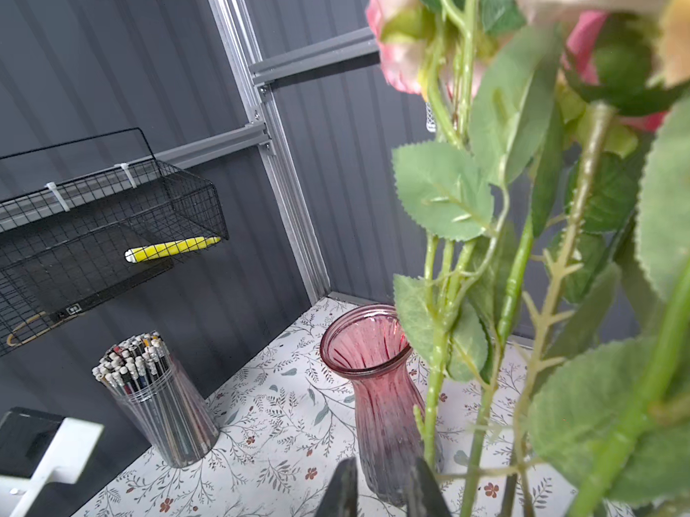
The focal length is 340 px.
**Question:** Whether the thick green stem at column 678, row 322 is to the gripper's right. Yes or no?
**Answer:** yes

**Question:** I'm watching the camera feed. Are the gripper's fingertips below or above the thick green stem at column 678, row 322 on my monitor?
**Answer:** below

